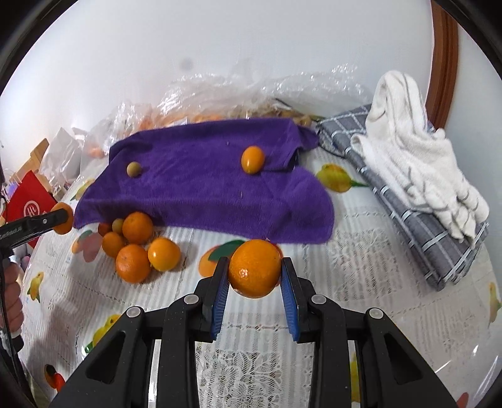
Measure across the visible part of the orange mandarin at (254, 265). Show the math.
Actual size ≈ 3.4 cm
Edge pixels: (251, 298), (257, 239)
Size in pixels = √((257 − 251)² + (298 − 239)²) = 59 px
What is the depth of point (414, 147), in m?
0.166
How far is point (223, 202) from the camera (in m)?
0.186
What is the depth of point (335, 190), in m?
0.235
